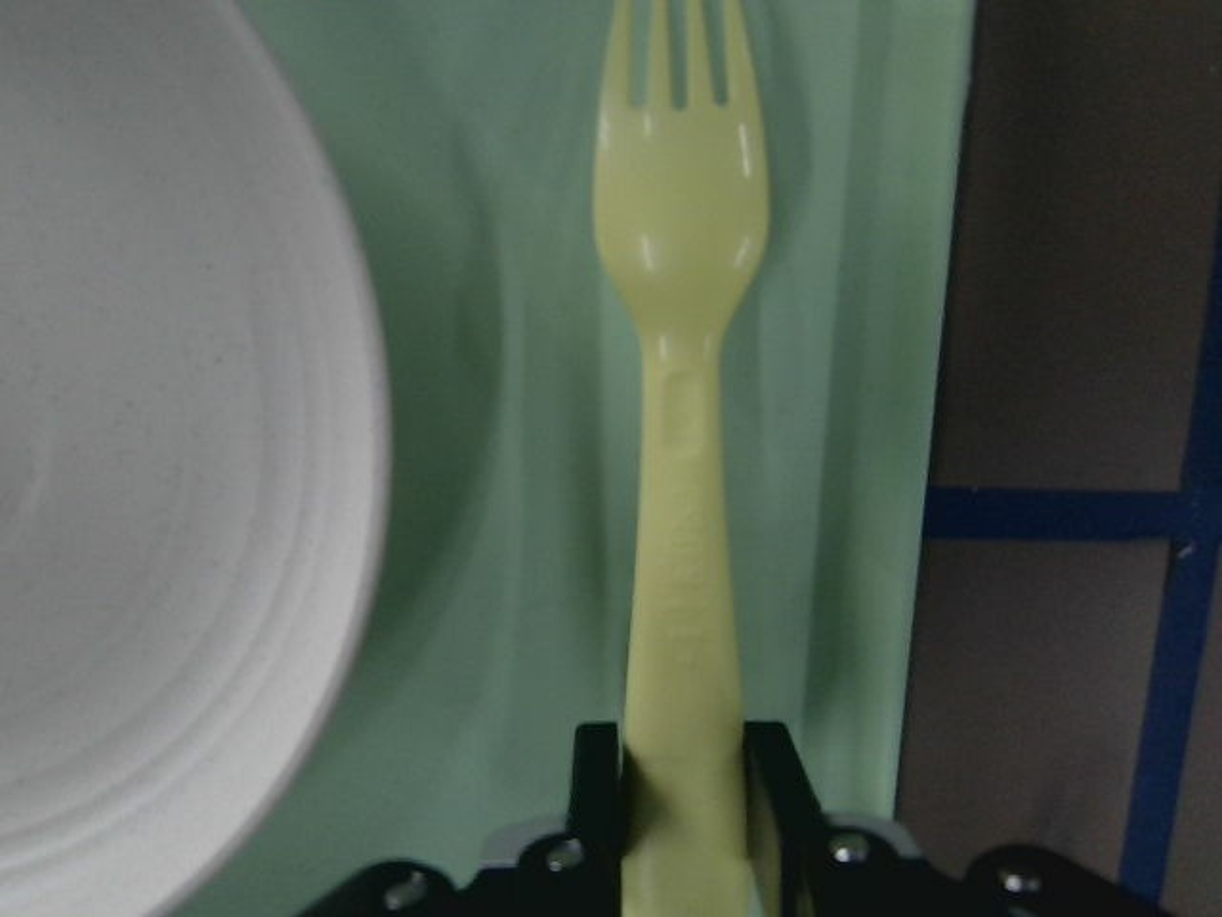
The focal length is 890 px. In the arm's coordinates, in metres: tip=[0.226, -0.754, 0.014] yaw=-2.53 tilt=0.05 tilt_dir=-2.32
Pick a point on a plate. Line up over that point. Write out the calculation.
Plate: pixel (193, 386)
Going straight down, the gripper lands at: (681, 780)
Offset right in the picture ≈ -0.083 m
Offset up in the picture ≈ 0.073 m
Picture right, in the arm's axes = (cos(yaw), sin(yaw)) = (cos(-2.53), sin(-2.53)) = (-0.819, -0.574)
Picture up, in the arm's axes = (-sin(yaw), cos(yaw)) = (0.574, -0.819)
Move = offset right × picture right + offset up × picture up = -0.083 × (-0.819, -0.574) + 0.073 × (0.574, -0.819) = (0.110, -0.012) m
New position = tip + move = (0.226, -0.754) + (0.110, -0.012) = (0.336, -0.766) m
Distance to move = √(0.110² + (-0.012)²) = 0.111 m
Lined up before the move (within 0.02 m)? 0.111 ≥ 0.02, so no
